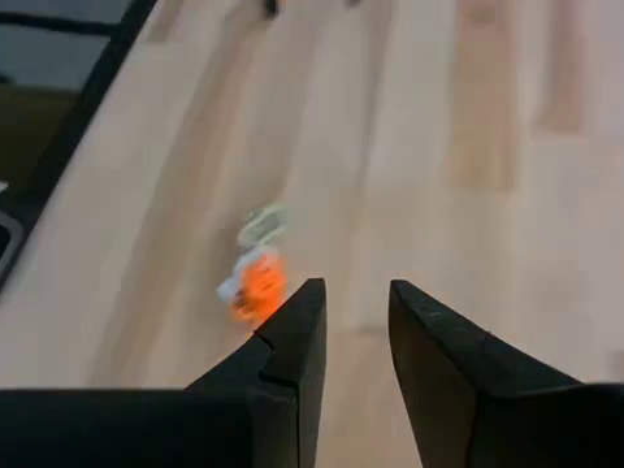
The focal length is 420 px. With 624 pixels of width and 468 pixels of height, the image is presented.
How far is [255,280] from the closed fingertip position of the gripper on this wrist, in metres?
0.11

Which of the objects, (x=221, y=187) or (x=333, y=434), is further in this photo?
(x=221, y=187)

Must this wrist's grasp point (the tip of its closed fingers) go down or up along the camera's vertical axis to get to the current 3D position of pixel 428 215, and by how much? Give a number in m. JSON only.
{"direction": "up", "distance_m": 0.029}

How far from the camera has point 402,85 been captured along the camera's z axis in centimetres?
28.1

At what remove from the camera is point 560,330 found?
20.4 centimetres

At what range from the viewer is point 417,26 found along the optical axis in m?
0.30

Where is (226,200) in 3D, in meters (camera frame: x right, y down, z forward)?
(-0.050, -0.020, 0.251)

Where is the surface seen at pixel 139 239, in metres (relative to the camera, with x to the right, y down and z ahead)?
(-0.098, 0.003, 0.244)

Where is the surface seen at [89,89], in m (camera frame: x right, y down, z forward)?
(-0.156, -0.102, 0.299)

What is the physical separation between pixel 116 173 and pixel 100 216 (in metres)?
0.03

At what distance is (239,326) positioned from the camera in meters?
0.22

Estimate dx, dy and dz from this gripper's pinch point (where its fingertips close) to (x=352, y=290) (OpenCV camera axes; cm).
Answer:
(0.8, 1.1, 11.3)

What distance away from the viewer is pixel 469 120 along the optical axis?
10.42 inches

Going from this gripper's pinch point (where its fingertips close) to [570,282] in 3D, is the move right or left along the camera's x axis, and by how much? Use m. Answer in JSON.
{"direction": "right", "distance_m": 0.120}

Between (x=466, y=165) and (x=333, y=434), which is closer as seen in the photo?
(x=333, y=434)

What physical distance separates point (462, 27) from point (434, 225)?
0.16m

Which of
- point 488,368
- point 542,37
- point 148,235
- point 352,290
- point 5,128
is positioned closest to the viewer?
point 488,368

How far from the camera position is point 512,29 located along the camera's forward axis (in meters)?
0.30

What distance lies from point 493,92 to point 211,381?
27.5 cm

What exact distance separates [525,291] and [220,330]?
0.519 feet

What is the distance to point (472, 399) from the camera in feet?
0.20

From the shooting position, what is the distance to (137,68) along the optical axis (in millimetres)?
306

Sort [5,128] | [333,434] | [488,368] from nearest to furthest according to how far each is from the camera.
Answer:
[488,368]
[333,434]
[5,128]

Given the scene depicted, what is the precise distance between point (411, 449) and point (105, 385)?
0.15 metres

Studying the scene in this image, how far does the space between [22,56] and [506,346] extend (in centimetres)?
193.7

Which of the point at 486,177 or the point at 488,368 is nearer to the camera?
the point at 488,368

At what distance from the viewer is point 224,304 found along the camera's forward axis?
8.80 inches
